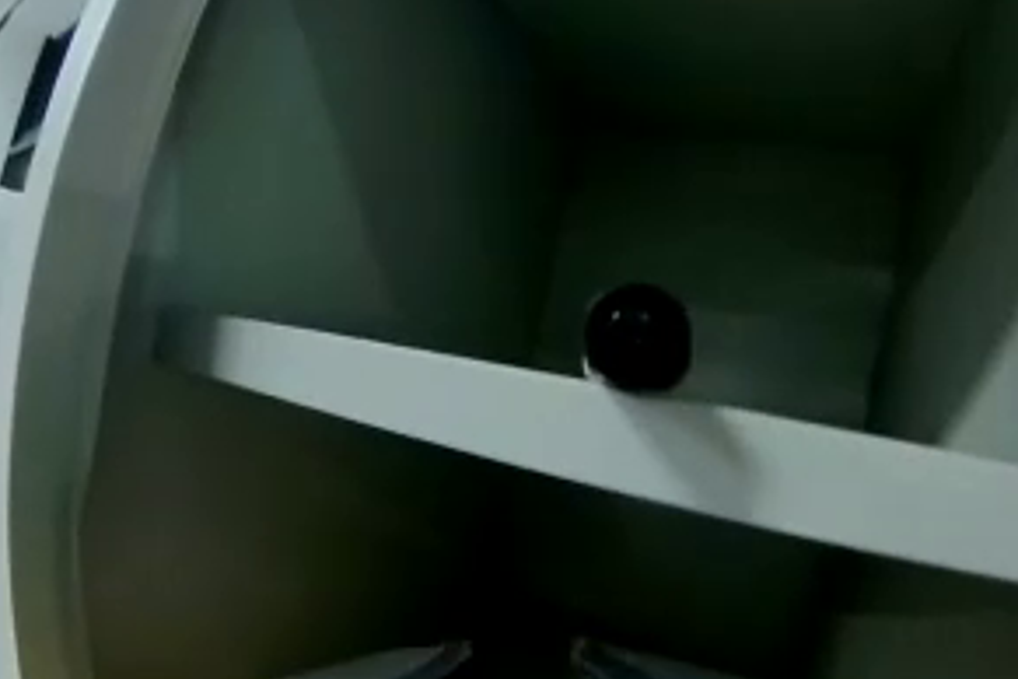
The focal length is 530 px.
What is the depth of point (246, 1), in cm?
16.5
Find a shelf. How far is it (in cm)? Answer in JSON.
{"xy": [806, 474], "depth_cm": 8.6}
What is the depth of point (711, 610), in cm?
41.3
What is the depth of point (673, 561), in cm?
43.1
